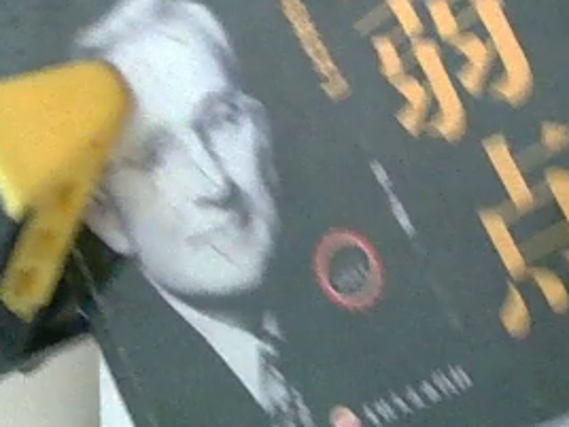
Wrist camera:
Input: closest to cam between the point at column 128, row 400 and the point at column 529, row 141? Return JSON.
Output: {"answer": "point at column 529, row 141"}
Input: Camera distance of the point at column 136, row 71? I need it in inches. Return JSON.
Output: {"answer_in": 7.8}
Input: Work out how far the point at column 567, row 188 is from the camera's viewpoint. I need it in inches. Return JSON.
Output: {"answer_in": 5.8}
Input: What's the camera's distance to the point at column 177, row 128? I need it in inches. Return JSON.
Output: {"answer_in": 7.7}
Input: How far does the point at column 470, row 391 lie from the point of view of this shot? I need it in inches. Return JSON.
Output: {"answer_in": 6.6}
